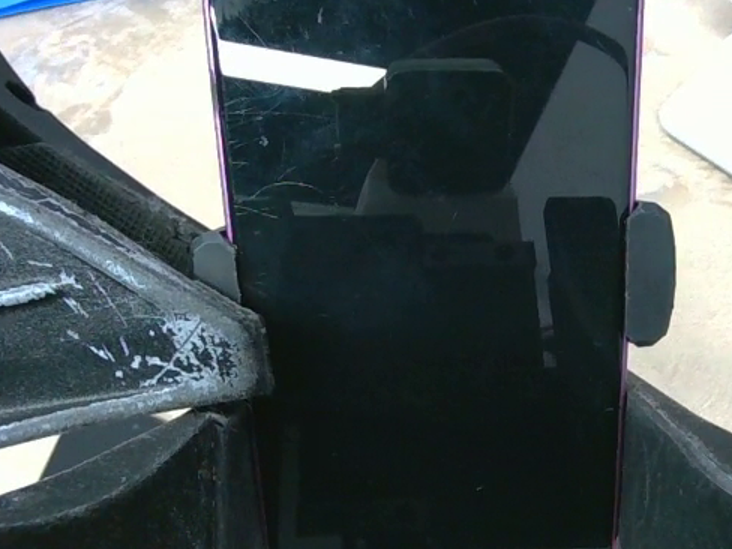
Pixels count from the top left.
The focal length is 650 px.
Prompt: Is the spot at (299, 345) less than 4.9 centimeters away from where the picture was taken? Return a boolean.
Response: false

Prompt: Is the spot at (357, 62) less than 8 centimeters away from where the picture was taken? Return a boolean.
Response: false

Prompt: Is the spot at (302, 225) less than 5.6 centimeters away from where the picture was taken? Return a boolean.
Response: false

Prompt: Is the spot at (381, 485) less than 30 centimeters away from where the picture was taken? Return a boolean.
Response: true

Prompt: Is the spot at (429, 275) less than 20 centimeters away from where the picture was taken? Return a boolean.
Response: true

